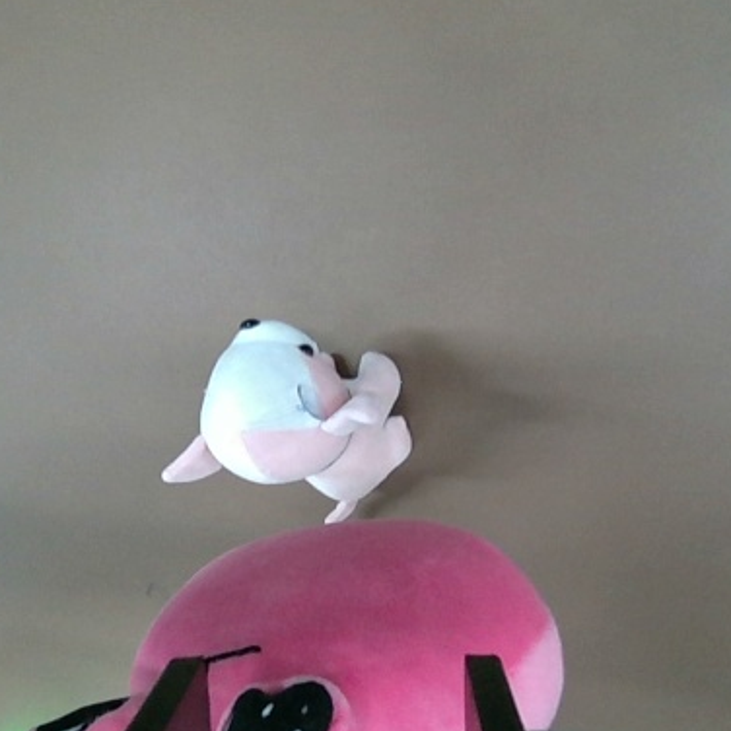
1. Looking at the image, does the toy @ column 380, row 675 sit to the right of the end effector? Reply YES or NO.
YES.
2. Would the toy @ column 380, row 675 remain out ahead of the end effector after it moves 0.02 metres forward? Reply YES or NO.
YES.
